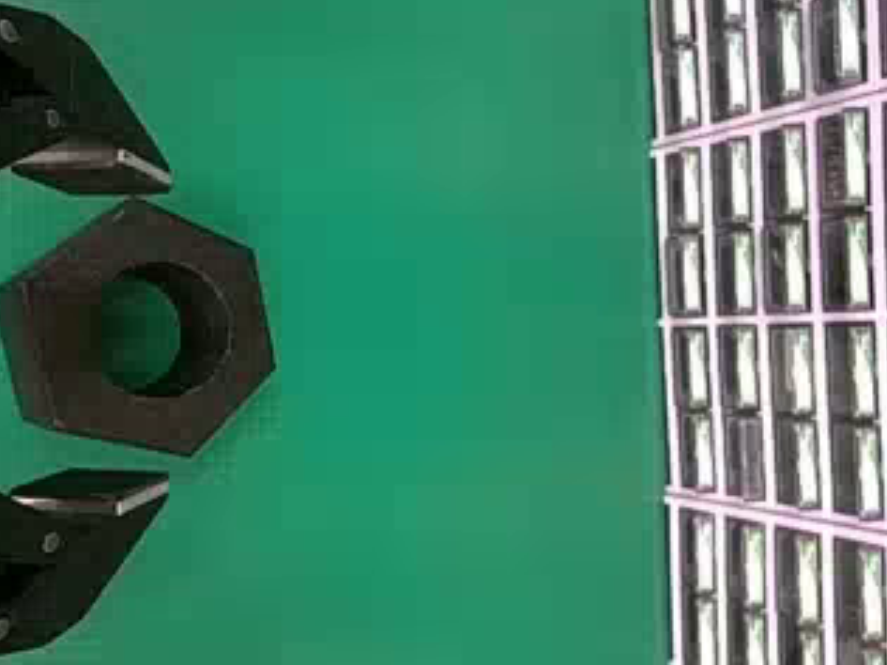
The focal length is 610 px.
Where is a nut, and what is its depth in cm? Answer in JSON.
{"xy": [235, 322], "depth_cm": 23.7}
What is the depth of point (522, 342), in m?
0.443
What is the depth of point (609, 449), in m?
0.518
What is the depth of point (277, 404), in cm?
30.8
